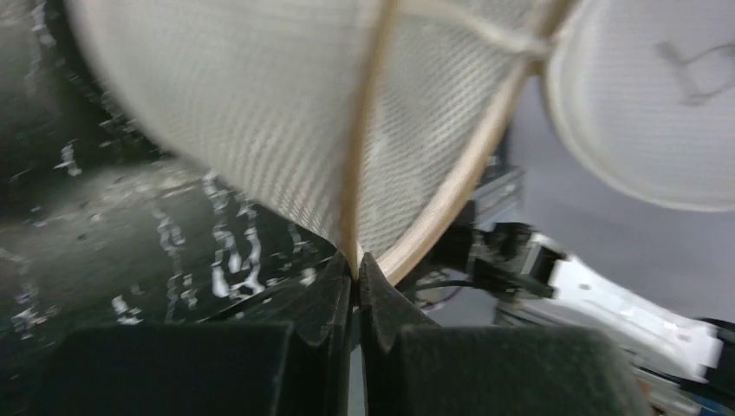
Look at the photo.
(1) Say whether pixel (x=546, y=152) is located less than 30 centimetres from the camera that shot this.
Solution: no
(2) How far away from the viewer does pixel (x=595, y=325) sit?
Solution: 41.6 centimetres
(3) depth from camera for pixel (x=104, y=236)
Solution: 22.0 centimetres
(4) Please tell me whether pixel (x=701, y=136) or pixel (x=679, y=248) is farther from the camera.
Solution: pixel (x=679, y=248)
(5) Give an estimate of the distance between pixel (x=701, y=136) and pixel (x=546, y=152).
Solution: 49.9 centimetres
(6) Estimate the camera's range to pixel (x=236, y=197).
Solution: 27.8 centimetres
